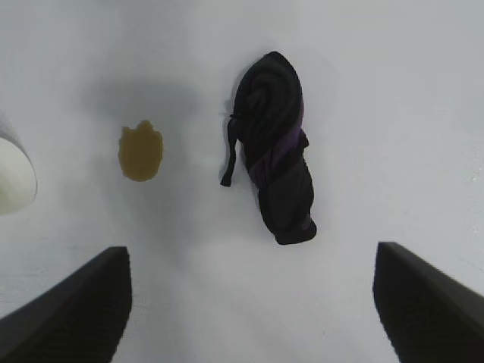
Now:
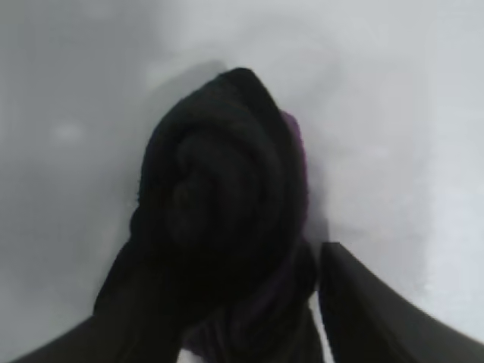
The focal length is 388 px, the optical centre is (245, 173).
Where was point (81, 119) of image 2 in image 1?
[212, 85]
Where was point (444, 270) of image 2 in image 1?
[375, 131]
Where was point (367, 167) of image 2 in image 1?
[336, 90]
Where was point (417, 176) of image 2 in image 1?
[359, 91]
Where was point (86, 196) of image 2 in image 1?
[214, 118]
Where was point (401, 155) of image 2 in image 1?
[351, 83]
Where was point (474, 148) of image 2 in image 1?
[383, 76]
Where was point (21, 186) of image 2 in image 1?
[187, 116]
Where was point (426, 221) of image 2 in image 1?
[365, 110]
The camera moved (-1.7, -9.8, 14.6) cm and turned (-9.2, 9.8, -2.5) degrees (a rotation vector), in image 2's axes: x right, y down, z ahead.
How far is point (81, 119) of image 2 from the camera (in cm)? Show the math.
Same point in image 1: (212, 85)
Lens distortion: small
With the camera's turn undone = (212, 85) rotated by (9.2, -9.8, 2.5) degrees = (145, 9)
Disparity in y = 9 - 119 = -110 px
Pixels from centre = 9 - 173 = -164 px
Depth = (focal length * move down - pixels from centre * move ahead) / disparity = (388 * (-9.8) - (-164) * 14.6) / (-110) = (-3802.4 - (-2394.4)) / (-110) = -1408 / (-110) = 12.8 cm
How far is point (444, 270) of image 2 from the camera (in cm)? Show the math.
Same point in image 1: (375, 131)
Lens distortion: small
With the camera's turn undone = (375, 131) rotated by (9.2, -9.8, 2.5) degrees = (310, 74)
Disparity in y = 74 - 270 = -196 px
Pixels from centre = 74 - 173 = -99 px
Depth = (focal length * move down - pixels from centre * move ahead) / disparity = (388 * (-9.8) - (-99) * 14.6) / (-196) = (-3802.4 - (-1445.4)) / (-196) = -2357 / (-196) = 12.0 cm
